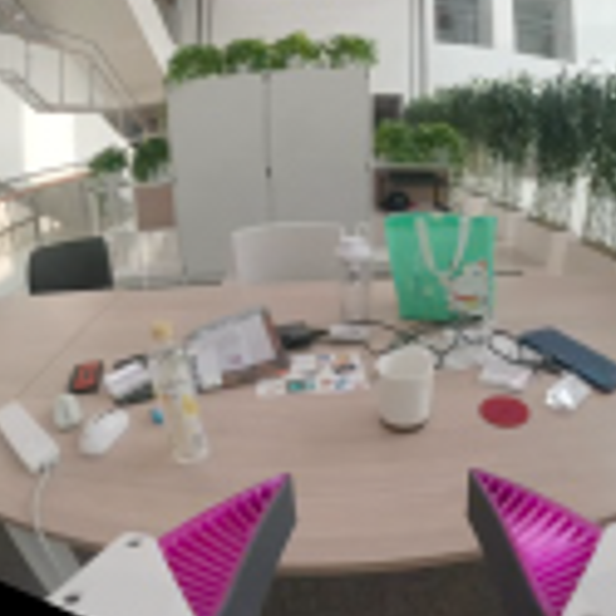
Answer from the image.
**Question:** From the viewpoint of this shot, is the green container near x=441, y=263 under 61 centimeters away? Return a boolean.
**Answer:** False

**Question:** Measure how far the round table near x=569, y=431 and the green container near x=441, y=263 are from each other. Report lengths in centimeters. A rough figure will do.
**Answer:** Approximately 49 centimeters.

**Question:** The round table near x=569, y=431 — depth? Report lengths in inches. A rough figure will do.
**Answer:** Approximately 24 inches.

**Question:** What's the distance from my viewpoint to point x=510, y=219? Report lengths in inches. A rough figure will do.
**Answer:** Approximately 146 inches.

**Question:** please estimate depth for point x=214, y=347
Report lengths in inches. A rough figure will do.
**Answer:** Approximately 37 inches.

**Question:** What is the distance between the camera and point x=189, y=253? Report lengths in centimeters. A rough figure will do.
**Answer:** Approximately 353 centimeters.

